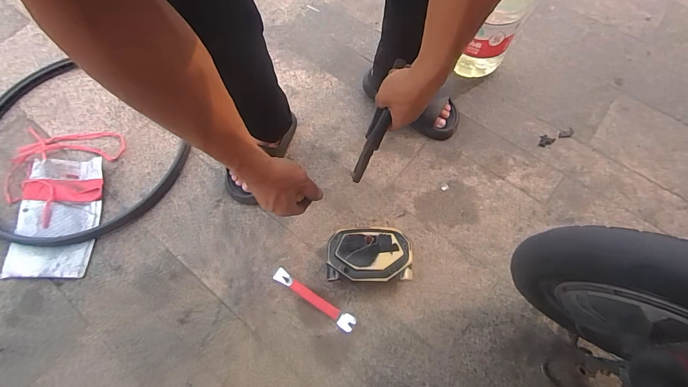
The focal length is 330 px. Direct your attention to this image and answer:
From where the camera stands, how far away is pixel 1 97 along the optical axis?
0.887 metres

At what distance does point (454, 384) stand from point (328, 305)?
274 mm

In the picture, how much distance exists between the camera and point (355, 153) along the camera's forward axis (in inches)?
32.02

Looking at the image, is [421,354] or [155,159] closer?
[421,354]

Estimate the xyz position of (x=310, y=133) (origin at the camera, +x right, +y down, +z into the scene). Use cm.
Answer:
(-8.4, -15.0, 83.3)

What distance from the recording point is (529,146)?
0.800 meters

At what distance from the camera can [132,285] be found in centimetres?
69.4

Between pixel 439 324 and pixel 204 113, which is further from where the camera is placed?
pixel 439 324

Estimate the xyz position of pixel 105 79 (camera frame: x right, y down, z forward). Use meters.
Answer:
(-0.183, -0.088, 0.257)

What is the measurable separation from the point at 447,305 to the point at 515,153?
0.395 m

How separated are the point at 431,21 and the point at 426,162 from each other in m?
0.460

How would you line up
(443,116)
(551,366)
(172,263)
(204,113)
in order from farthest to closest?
(443,116) > (172,263) > (551,366) > (204,113)

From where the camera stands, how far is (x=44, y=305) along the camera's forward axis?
0.672 meters

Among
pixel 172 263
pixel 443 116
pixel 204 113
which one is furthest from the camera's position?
pixel 443 116

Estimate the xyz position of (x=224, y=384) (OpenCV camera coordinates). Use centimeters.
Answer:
(-22.5, 35.8, 62.8)

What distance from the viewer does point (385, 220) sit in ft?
2.439

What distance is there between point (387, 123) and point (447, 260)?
0.361m

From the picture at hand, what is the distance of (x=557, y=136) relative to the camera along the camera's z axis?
80.5 centimetres

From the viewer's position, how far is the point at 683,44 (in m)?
0.904

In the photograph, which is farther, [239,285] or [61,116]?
[61,116]

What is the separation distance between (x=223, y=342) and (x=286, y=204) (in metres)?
0.390

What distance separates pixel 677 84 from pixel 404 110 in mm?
892

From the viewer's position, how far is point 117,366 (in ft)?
2.079
